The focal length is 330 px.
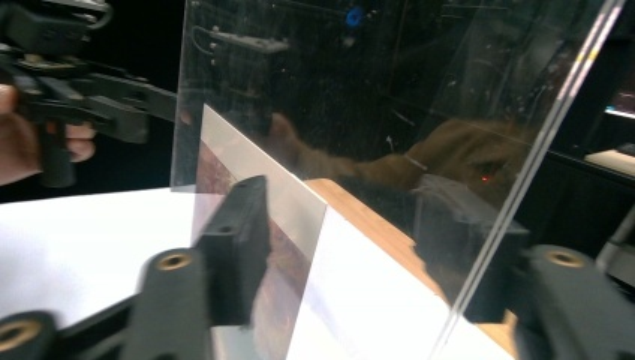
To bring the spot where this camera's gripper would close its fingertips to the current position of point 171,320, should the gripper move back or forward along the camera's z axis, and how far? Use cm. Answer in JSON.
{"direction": "back", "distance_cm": 6.4}

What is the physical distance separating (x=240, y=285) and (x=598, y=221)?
2.07 metres

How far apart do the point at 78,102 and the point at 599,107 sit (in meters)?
1.65

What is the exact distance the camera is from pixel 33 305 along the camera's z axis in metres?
0.33

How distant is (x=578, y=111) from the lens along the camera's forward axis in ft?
4.37

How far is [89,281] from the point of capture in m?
0.36

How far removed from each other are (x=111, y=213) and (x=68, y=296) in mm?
159

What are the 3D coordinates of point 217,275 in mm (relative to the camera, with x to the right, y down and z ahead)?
(-21, 20, 69)

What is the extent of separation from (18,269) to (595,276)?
49.6 cm

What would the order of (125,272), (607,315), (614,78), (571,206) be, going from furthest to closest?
(571,206)
(614,78)
(125,272)
(607,315)

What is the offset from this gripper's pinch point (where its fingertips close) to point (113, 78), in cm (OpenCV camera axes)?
(-18.9, -9.6, 17.3)

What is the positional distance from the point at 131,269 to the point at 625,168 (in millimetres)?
1245

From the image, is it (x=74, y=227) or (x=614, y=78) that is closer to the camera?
(x=74, y=227)

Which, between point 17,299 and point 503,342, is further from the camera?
point 503,342

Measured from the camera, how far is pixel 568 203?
60.16 inches

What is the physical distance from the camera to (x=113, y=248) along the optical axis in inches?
16.32

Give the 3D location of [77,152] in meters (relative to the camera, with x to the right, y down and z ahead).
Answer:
(-0.221, -0.025, 0.298)

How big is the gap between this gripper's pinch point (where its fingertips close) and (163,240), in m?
0.41

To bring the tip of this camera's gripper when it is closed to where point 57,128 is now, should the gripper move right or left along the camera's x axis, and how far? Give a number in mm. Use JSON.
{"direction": "left", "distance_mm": 230}

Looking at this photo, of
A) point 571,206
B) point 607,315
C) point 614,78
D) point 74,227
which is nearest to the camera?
point 607,315

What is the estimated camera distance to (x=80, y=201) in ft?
1.60

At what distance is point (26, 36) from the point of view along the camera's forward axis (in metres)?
0.24

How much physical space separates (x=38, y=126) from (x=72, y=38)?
81mm

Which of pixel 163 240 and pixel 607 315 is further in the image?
pixel 163 240

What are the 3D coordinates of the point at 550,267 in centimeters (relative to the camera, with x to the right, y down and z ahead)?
(4.7, 1.8, 6.5)

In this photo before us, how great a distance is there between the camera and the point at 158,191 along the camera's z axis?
555 millimetres

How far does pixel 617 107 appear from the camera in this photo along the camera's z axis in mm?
1226
